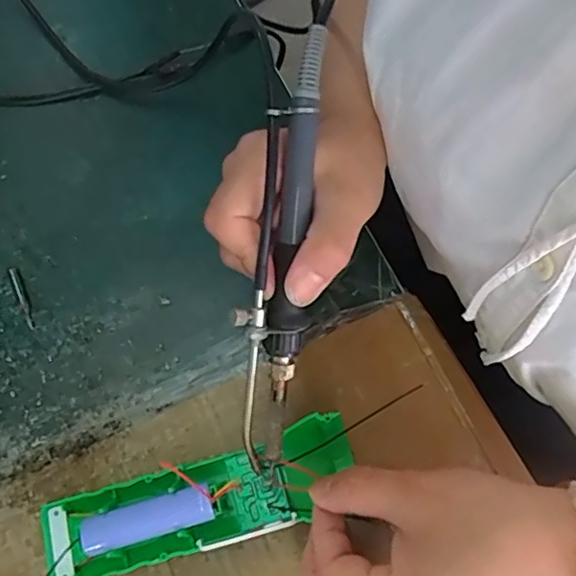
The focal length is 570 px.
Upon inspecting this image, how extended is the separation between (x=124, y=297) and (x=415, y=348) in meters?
0.18

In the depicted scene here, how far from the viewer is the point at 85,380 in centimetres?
32.9

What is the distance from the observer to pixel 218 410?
31.9 centimetres

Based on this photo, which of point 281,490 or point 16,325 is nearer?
point 281,490

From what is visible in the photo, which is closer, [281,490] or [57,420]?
[281,490]

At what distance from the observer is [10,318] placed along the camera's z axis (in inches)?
13.23

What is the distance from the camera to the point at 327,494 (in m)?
0.26

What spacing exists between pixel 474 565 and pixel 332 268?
129mm

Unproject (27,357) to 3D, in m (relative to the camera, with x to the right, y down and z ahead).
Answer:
(-0.152, 0.040, 0.331)

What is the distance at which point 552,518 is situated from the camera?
0.22 meters

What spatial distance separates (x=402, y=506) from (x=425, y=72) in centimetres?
18.4

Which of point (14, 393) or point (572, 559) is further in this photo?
point (14, 393)

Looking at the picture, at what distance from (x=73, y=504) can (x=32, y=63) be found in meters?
0.28

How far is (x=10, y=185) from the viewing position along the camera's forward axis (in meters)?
0.36

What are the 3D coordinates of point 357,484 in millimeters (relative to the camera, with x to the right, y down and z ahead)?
(31, 87, 254)

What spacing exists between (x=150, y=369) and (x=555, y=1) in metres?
0.27

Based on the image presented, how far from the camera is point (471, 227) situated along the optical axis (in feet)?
0.81

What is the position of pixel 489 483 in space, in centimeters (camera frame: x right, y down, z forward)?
(8.3, 8.1, 23.9)

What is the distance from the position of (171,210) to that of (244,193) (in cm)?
12.6

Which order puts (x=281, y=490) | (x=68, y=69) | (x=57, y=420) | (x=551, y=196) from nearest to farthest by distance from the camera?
(x=551, y=196)
(x=281, y=490)
(x=57, y=420)
(x=68, y=69)

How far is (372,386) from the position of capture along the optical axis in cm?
32.2

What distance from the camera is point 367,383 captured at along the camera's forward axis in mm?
323

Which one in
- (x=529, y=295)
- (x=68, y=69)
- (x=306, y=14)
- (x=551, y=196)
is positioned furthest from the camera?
(x=306, y=14)
